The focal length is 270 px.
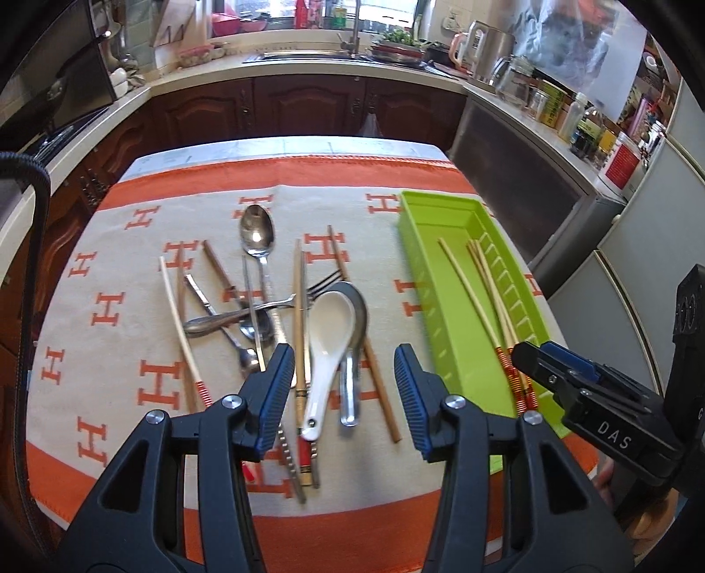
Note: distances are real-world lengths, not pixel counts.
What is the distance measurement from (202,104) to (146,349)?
31.79 inches

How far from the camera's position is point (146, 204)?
31.7 centimetres

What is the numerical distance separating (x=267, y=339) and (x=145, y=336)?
0.418ft

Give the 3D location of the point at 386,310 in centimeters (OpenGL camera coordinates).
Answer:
(3.9, -3.3, -25.7)

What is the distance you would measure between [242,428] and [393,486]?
160mm

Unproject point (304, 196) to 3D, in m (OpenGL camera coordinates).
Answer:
(-0.055, 0.107, -0.350)

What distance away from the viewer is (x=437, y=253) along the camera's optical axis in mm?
309

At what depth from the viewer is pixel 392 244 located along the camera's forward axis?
31.2cm

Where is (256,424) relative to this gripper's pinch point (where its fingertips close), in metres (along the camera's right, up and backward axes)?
(-0.027, -0.010, 0.060)

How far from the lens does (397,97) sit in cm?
77.1

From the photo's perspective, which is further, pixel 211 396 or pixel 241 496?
pixel 211 396

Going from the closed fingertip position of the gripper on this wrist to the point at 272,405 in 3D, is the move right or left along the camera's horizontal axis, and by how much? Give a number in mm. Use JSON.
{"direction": "left", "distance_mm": 24}

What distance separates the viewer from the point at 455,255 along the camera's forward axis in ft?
1.019

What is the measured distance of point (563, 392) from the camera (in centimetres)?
10.7

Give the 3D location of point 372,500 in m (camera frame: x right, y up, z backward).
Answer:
(0.020, -0.167, -0.150)

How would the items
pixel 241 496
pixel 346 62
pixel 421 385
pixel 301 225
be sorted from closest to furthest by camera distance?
1. pixel 241 496
2. pixel 421 385
3. pixel 301 225
4. pixel 346 62

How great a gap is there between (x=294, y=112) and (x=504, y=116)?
657mm

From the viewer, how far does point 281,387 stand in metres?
0.095

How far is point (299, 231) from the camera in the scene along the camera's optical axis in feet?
1.013

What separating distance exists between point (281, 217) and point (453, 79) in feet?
3.072

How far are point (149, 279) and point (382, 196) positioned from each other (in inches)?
12.57

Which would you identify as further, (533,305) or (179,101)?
(179,101)

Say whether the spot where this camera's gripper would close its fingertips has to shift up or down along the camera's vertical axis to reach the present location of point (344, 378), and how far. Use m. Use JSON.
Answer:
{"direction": "down", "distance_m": 0.045}

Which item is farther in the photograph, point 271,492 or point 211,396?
point 211,396

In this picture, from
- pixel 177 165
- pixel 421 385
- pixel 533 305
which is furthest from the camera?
pixel 177 165

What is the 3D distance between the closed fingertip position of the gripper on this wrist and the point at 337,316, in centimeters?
9.6

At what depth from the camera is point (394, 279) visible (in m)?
0.281
